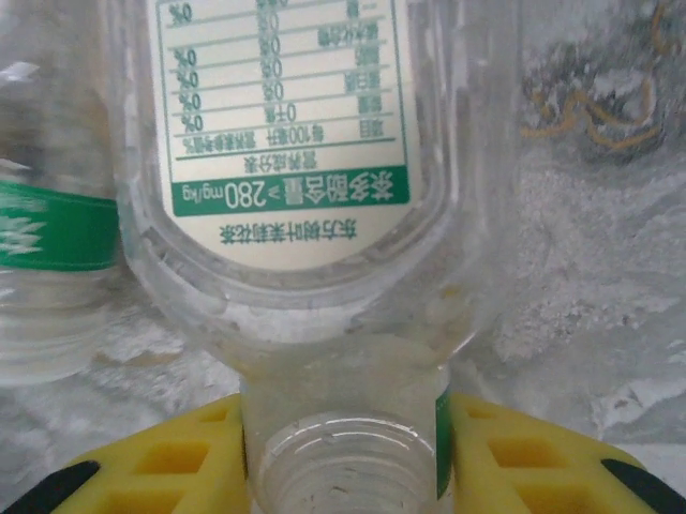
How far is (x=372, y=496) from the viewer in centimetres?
6.6

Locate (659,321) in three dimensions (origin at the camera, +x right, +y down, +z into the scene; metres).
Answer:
(0.083, 0.017, 0.109)

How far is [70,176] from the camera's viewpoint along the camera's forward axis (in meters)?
0.14

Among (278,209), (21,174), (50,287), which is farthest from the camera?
(21,174)

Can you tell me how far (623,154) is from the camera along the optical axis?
110 millimetres

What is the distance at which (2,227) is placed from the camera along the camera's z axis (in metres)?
0.09

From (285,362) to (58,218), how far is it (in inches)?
2.75

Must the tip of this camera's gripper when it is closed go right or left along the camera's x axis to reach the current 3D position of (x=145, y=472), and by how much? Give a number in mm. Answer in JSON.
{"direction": "left", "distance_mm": 31}

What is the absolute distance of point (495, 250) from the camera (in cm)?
11.5

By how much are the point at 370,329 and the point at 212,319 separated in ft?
0.08

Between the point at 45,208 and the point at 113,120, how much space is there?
0.05 meters

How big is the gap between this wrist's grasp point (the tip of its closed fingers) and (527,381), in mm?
55

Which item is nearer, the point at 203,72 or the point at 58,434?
the point at 203,72

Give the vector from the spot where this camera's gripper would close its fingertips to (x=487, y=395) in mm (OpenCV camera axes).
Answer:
(39, 4, 24)

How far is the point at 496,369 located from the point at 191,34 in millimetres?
107

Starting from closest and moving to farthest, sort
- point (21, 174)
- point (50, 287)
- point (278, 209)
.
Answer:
point (278, 209)
point (50, 287)
point (21, 174)

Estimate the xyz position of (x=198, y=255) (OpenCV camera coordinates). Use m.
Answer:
(-0.022, 0.000, 0.064)

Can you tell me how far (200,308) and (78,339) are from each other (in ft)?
0.20

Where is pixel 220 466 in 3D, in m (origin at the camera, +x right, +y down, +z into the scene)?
(-0.019, 0.031, 0.062)

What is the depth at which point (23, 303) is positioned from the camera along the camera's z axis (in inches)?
3.72

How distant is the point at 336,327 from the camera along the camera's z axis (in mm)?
64

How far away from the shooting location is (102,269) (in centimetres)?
11.1

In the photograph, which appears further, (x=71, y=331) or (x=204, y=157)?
(x=71, y=331)

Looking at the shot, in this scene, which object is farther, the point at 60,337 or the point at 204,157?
the point at 60,337

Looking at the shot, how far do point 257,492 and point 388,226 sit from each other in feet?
0.16

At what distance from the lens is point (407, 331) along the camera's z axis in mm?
67

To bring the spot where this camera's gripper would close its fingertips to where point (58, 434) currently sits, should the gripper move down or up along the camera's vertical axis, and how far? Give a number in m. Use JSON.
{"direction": "down", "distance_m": 0.026}
